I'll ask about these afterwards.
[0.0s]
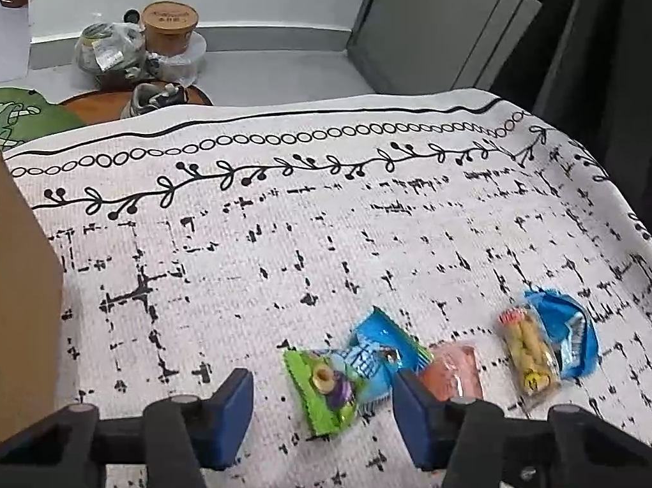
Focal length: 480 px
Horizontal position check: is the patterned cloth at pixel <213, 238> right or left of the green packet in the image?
left

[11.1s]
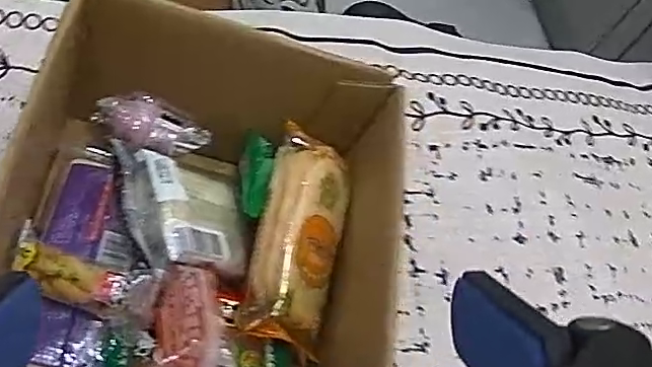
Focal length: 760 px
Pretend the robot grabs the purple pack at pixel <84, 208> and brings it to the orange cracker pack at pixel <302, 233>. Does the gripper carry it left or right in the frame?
right

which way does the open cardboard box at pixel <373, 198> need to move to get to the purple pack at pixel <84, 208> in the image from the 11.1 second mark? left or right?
left

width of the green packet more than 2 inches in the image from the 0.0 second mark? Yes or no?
no

